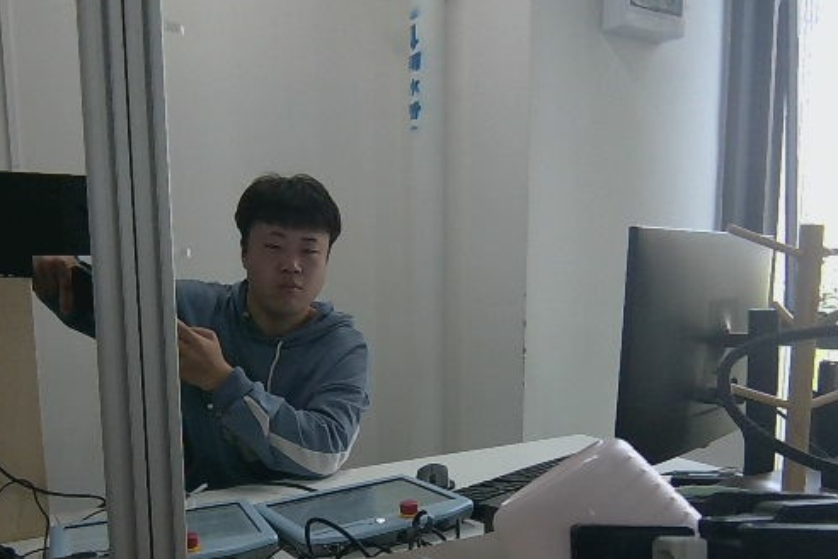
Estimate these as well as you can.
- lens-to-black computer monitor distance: 1087 millimeters
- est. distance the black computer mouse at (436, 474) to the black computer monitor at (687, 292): 542 millimeters
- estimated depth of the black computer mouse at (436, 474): 1428 millimeters
